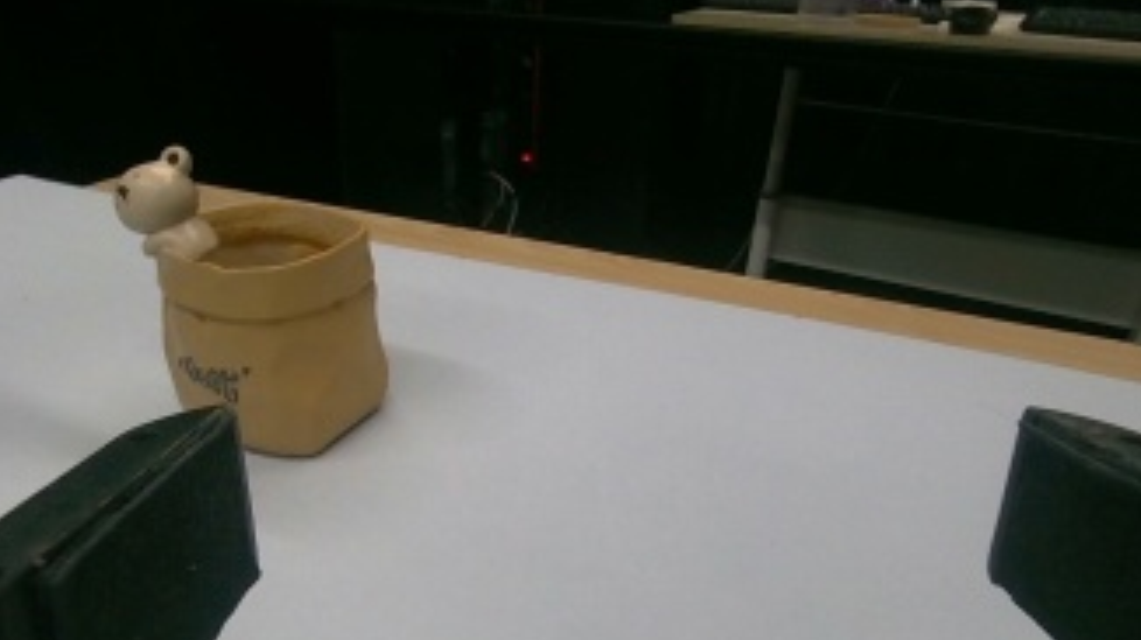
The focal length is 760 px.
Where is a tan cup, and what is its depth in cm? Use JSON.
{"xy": [271, 323], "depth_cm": 25.6}
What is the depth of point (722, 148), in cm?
171.3
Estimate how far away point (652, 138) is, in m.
1.648
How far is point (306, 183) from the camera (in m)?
1.589
